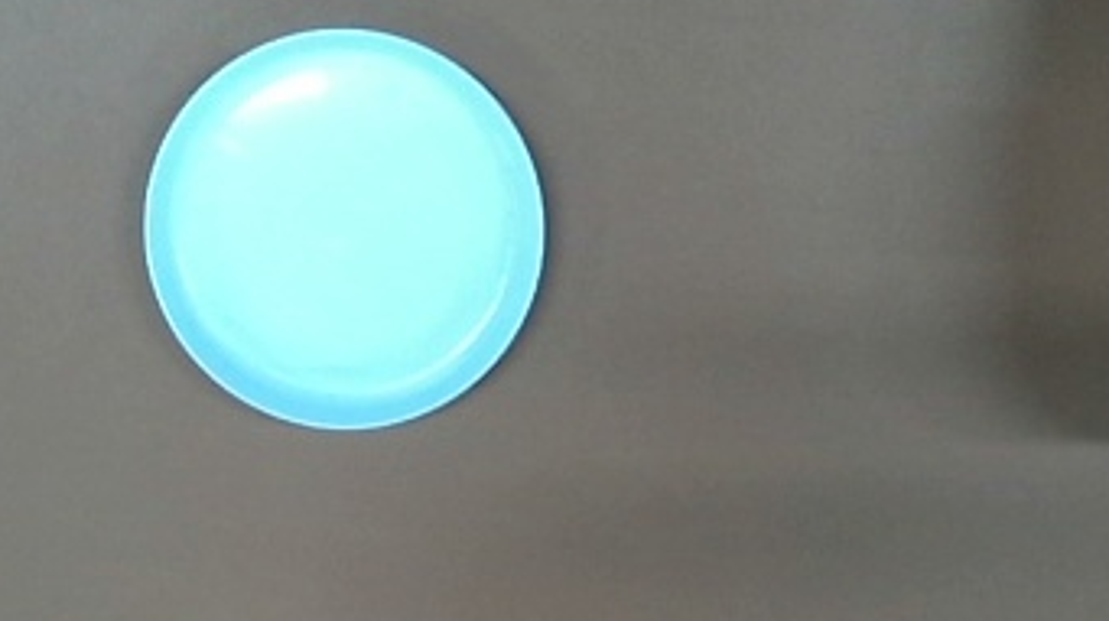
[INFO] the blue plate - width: 18.6 cm
